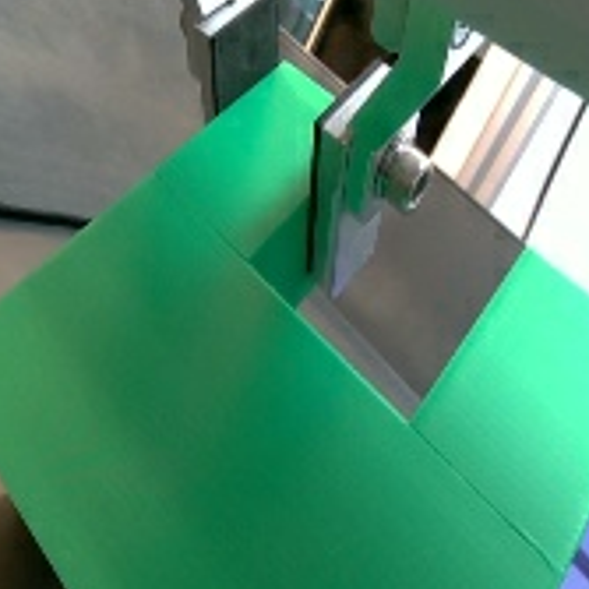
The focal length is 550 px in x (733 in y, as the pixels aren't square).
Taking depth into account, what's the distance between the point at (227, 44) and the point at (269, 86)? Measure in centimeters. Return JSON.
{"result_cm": 1.5}
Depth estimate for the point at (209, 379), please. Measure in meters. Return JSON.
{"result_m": 0.098}
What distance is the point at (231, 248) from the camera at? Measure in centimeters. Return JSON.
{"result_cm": 11.3}
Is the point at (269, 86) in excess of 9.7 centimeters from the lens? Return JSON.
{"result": true}
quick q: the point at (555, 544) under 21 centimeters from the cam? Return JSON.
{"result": true}
